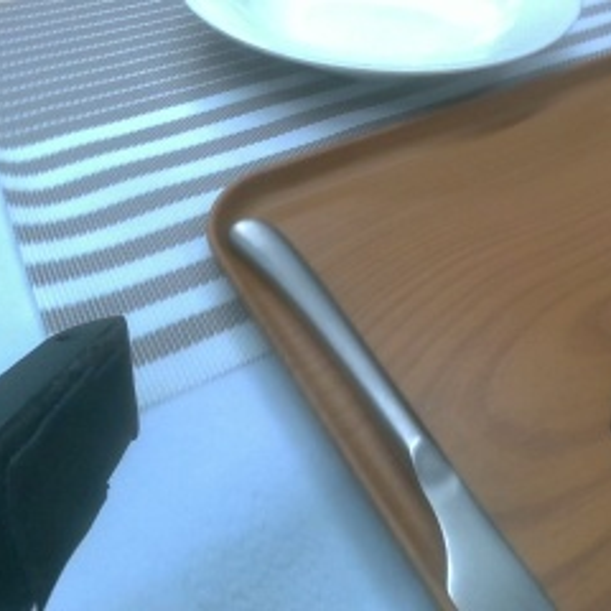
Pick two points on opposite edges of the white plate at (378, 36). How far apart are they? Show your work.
True size ≈ 14.9 cm
Opposite edges: (230, 38), (558, 38)
Apparent size = 558 − 230 = 328 px
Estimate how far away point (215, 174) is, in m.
0.235
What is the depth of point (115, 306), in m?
0.190
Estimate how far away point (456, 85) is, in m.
0.282
